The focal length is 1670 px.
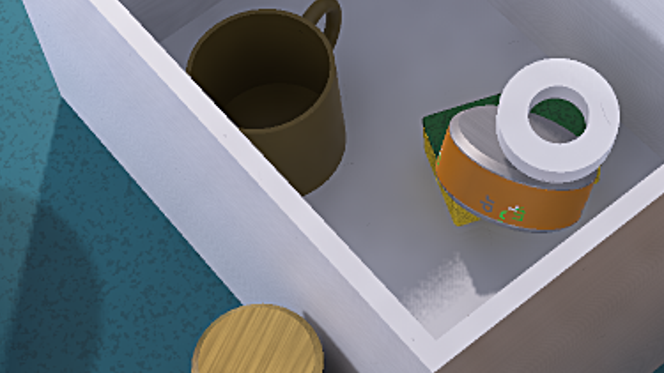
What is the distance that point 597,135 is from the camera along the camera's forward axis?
864mm

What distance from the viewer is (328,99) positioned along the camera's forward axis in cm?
95.5

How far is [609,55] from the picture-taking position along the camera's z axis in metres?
0.97

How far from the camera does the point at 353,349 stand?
80.8 cm

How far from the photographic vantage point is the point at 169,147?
0.88 metres
